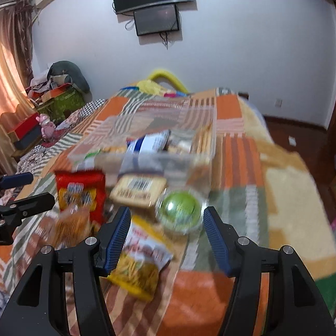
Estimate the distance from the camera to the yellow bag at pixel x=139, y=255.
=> The depth at the yellow bag at pixel x=139, y=255 is 13.6 cm.
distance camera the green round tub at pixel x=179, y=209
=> The green round tub at pixel x=179, y=209 has a depth from the camera of 17.1 cm.
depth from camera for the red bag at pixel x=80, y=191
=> From the lens, the red bag at pixel x=80, y=191 is about 17.6 cm away.
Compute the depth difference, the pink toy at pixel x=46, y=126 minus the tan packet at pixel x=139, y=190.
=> Along the optical axis, the pink toy at pixel x=46, y=126 is offset behind the tan packet at pixel x=139, y=190 by 67.1 cm.
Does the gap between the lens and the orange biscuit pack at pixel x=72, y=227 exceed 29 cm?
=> No.
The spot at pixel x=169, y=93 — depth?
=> The camera sees the spot at pixel x=169, y=93 at a depth of 78.9 cm.
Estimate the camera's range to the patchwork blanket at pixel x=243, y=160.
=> The z-distance from the camera to the patchwork blanket at pixel x=243, y=160 is 23.7 cm.
